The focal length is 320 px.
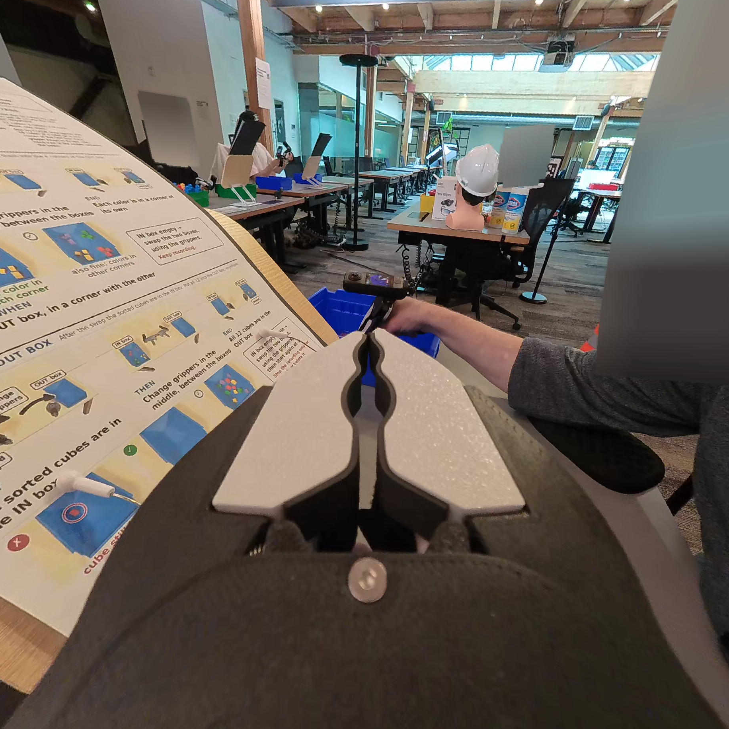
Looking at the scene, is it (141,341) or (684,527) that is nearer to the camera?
(141,341)

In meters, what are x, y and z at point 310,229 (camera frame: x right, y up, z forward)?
(-0.719, 1.841, 4.322)

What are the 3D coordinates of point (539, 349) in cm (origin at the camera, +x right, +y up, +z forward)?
(30.0, 2.7, 54.5)

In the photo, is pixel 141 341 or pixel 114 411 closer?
pixel 114 411

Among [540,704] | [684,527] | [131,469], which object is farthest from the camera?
[684,527]

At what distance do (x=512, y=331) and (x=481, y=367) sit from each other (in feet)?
6.929

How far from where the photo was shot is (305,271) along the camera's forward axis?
3.399 m

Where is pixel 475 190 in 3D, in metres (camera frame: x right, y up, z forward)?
(0.540, 0.849, 1.538)

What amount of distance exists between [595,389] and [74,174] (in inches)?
25.70

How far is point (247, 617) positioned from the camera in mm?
46

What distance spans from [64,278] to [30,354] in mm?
58

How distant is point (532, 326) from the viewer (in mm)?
2542

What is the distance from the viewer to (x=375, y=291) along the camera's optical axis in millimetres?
595

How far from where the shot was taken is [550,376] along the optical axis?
20.65 inches

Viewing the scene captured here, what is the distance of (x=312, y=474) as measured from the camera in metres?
0.070

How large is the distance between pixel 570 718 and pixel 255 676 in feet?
0.123

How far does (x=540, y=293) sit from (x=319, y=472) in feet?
12.147

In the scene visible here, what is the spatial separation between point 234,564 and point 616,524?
20.29 inches

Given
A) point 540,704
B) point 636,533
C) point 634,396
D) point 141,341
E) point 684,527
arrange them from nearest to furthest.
1. point 540,704
2. point 141,341
3. point 636,533
4. point 634,396
5. point 684,527

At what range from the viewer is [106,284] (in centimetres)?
22.6

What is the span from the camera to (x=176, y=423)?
21.9cm

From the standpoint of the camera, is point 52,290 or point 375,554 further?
point 52,290

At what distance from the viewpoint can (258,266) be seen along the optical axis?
35.6cm
